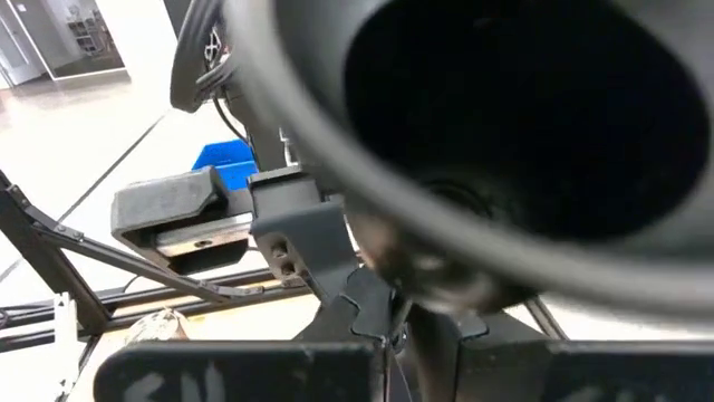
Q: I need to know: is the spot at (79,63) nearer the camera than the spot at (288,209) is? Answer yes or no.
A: No.
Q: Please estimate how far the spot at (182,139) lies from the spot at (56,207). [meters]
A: 1.19
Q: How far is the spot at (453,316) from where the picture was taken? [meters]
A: 0.07
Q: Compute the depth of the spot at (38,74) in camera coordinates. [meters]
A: 4.31
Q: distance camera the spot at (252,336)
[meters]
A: 0.60
